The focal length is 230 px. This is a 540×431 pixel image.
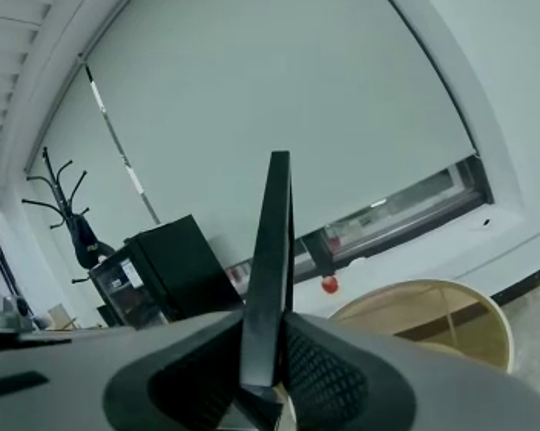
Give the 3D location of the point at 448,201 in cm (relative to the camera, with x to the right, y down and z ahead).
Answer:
(95.0, -6.2, 105.1)

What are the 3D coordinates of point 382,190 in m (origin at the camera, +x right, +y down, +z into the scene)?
(0.498, -0.105, 0.959)

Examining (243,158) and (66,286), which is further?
(66,286)

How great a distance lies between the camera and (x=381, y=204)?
1.235 metres

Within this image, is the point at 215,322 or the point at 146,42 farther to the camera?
the point at 146,42

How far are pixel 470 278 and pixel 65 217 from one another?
1.880m

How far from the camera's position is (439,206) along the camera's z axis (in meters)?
1.078

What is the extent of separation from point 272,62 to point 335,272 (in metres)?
1.103

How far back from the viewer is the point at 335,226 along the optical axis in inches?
51.81

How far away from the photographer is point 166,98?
3.841 feet

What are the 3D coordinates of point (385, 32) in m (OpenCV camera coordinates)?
(0.495, -0.768, 0.754)

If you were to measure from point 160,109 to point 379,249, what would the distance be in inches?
57.20

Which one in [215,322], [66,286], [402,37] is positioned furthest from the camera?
[66,286]

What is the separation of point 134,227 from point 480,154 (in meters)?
2.065

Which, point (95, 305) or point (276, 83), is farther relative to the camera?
point (95, 305)

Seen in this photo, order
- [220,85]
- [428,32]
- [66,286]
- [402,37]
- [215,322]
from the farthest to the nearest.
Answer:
[66,286] > [220,85] > [402,37] > [428,32] > [215,322]

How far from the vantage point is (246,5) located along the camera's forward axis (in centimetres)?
88.5

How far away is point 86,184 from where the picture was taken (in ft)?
5.310

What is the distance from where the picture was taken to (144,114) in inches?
49.09

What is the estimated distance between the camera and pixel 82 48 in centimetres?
122.0

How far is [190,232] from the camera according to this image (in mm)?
1026

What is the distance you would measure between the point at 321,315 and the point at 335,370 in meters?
1.036

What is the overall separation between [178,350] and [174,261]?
0.885m
